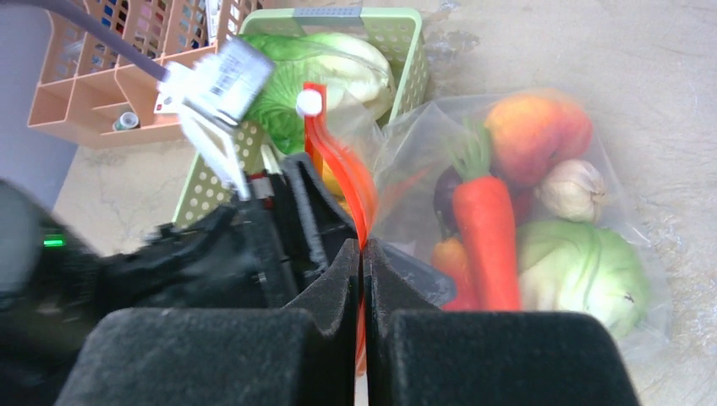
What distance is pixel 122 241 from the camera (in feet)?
1.684

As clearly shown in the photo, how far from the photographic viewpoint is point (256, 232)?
15.6 cm

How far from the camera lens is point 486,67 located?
37.7cm

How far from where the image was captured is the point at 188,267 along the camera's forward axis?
162 mm

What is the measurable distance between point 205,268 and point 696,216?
14.16 inches

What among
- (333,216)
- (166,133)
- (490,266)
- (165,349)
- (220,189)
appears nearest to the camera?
(165,349)

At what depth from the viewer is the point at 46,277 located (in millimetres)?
105

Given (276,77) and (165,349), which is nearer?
(165,349)

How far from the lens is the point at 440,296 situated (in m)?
0.204

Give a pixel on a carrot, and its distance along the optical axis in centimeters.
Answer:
(486,228), 25.9 centimeters

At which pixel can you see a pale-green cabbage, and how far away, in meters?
(583,276), 0.239 meters

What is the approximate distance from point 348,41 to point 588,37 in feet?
0.761

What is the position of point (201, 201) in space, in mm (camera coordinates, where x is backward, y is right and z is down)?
(-394, -177, -7)

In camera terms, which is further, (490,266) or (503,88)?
(503,88)

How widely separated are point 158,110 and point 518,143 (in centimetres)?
44.9

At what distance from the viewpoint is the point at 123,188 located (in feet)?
1.763

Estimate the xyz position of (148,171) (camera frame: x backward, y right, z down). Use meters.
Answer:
(-0.524, -0.314, -0.053)

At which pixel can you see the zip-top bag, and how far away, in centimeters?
[506,169], 30.0 centimeters

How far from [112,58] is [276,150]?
322 millimetres

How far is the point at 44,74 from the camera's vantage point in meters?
0.508
